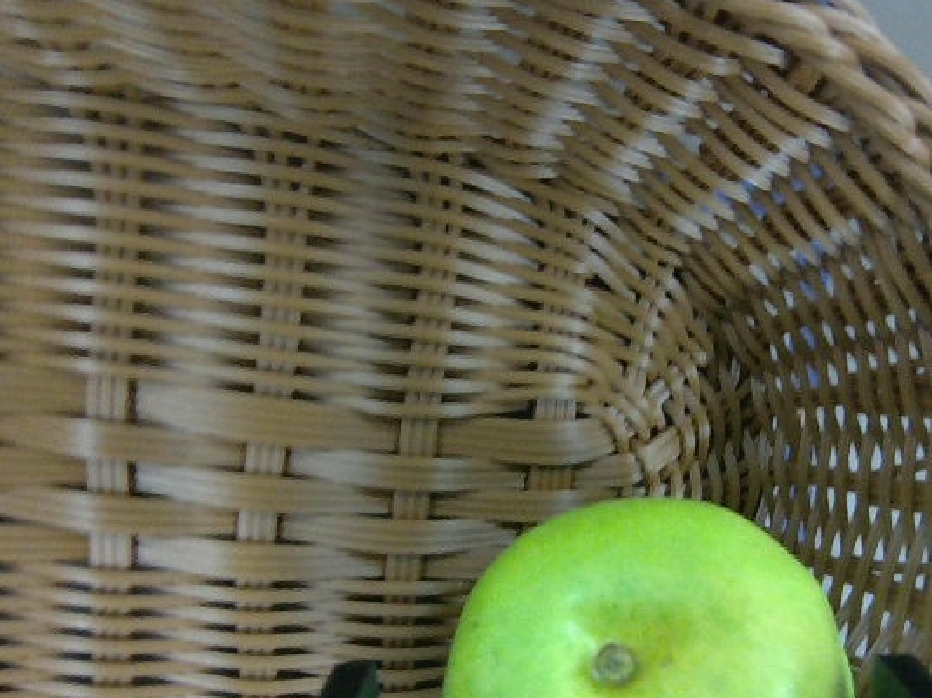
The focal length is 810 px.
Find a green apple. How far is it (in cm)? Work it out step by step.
Pixel: (647, 648)
Edges: (452, 651), (844, 651)
Span in pixels = 844 - 452 = 392 px
Physical span ≈ 7.8 cm
Distance from the camera = focal length · physical span / span in pixels = 810 · 7.8 / 392 = 16.1 cm
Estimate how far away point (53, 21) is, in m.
0.159
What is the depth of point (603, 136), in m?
0.183
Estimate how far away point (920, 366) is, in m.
0.182
